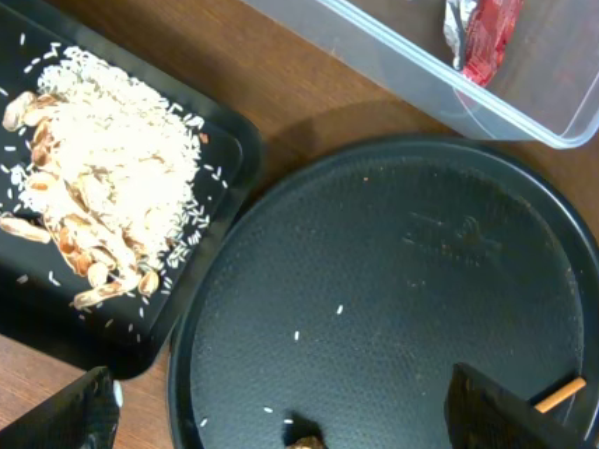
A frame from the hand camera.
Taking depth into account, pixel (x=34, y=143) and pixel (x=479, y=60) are 12.0 in apart.
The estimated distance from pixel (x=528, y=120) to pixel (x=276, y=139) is 6.3 in.
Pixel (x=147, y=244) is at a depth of 12.2 in.
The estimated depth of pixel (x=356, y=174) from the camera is 13.3 in.
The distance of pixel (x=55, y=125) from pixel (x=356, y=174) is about 8.2 in.
